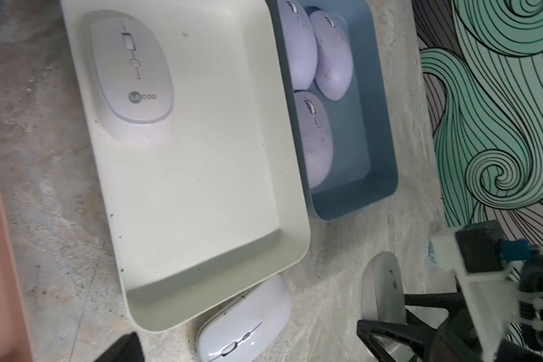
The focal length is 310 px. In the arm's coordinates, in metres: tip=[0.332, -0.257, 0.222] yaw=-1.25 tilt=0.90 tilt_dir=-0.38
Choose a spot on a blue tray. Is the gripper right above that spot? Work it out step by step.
Blue tray: pixel (361, 181)
Going straight down, the gripper lands at: (124, 269)
Error right in the picture ≈ 0.310 m
Error up in the picture ≈ 0.093 m
Picture right, in the arm's axes = (cos(yaw), sin(yaw)) = (cos(-1.25), sin(-1.25)) = (0.315, -0.949)
Picture up, in the arm's axes = (-sin(yaw), cos(yaw)) = (0.949, 0.315)
Move = error right · picture right + error up · picture up = 0.310 · (0.315, -0.949) + 0.093 · (0.949, 0.315) = (0.186, -0.265) m
Target = tip + move = (0.332, -0.257) + (0.186, -0.265) = (0.518, -0.522) m
Distance to move = √(0.186² + (-0.265)²) = 0.324 m
Lined up (within 0.02 m)? 0.324 ≥ 0.02, so no
